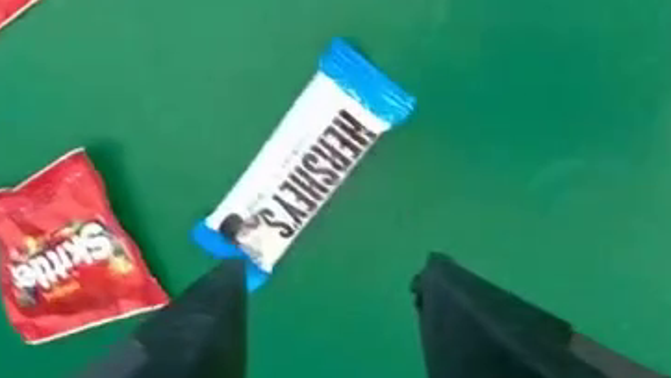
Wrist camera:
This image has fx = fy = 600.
1. How far is the point at (273, 306) from where the picture was taken in cm? Format: JSON
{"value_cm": 23.3}
2. Could you estimate how far the point at (401, 151) is from the camera in cm? Format: JSON
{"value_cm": 20.4}
3. Looking at this photo, is the point at (180, 340) or the white-and-blue candy bar at (306, 176) farther from where the picture was taken? Format: JSON
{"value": "white-and-blue candy bar at (306, 176)"}
4. Depth of the point at (19, 338) from the viewer in cm? Format: JSON
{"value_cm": 27.2}
5. Q: distance between the white-and-blue candy bar at (306, 176) and the point at (186, 208) in cm? Format: JSON
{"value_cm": 5.4}
6. please estimate depth for the point at (186, 208)
[cm] Format: JSON
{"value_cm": 23.0}
7. If you stretched a string from the point at (423, 180) straight to the point at (401, 151), how long would it be in cm? Format: JSON
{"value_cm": 1.2}
